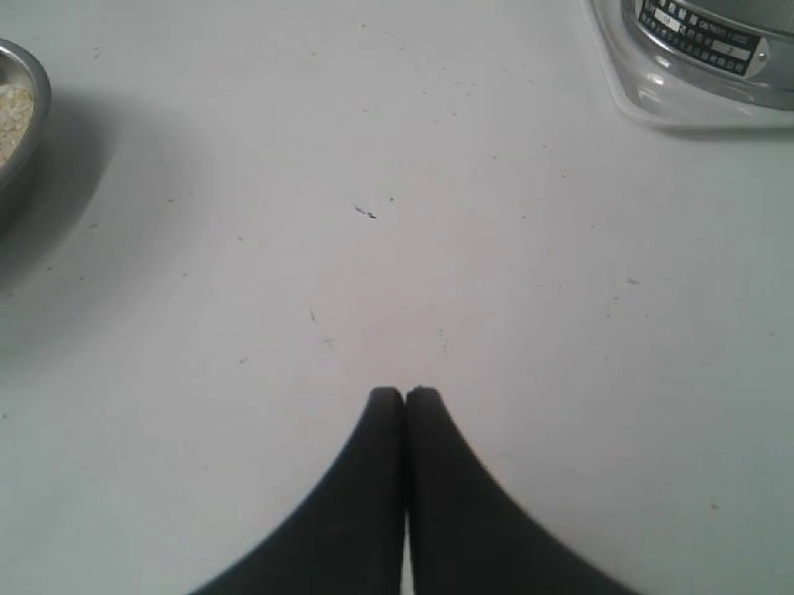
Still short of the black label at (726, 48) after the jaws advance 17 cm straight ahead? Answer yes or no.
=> Yes
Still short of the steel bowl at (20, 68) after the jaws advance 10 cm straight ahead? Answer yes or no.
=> Yes
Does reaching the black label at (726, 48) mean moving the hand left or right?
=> Hmm, right.
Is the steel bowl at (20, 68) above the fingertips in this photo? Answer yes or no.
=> Yes.
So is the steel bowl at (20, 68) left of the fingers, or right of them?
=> Hmm, left.
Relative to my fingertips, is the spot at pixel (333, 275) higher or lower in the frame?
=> The spot at pixel (333, 275) is higher in the frame.
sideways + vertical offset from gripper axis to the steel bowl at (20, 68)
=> In the gripper's frame, pointing the fingers straight at the steel bowl at (20, 68) calls for a shift of 21.9 cm to the left and 5.6 cm up.
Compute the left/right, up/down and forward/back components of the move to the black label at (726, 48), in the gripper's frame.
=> It's 18.3 cm to the right, 6.7 cm up and 26.5 cm forward in the gripper's frame.
